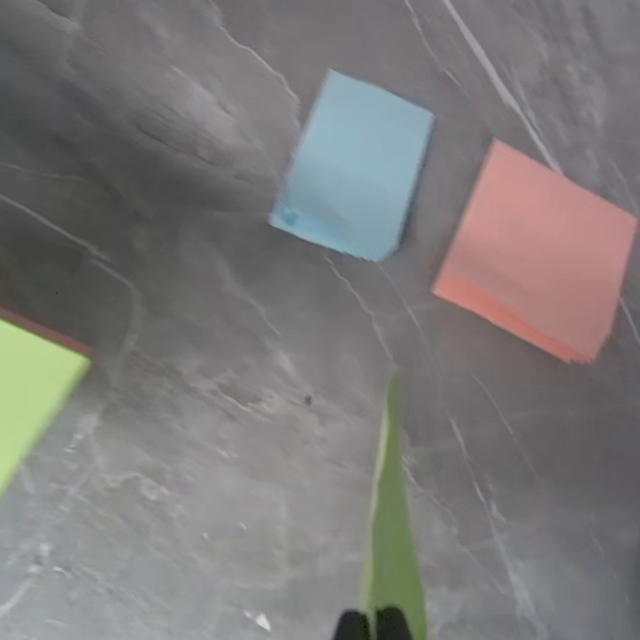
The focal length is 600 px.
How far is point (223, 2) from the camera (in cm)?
27.0
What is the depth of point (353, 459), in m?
0.241
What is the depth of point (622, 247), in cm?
27.4
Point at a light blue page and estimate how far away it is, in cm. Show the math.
Pixel: (343, 202)
Edges: (328, 247), (388, 92)
Span in pixels = sqrt((388 - 328)^2 + (247 - 92)^2) = 166 px
Actual span ≈ 7.5 cm
Depth = focal length * actual span / span in pixels = 600 * 7.5 / 166 = 27.1 cm
